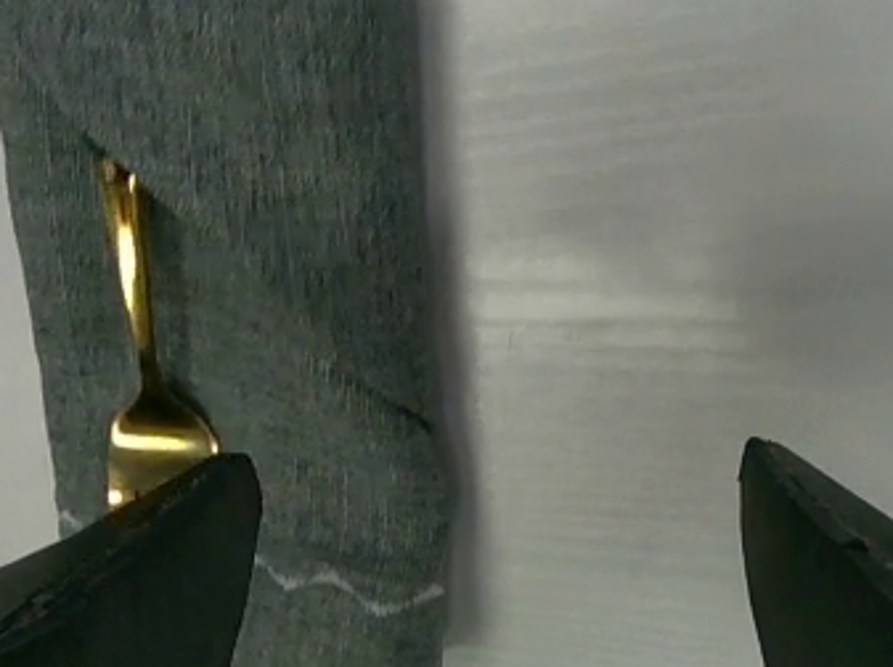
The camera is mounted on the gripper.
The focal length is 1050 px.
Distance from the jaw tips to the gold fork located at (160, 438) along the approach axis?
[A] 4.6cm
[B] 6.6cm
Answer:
[A] 4.6cm
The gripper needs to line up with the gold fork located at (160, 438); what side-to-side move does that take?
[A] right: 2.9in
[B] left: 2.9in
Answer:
[B] left: 2.9in
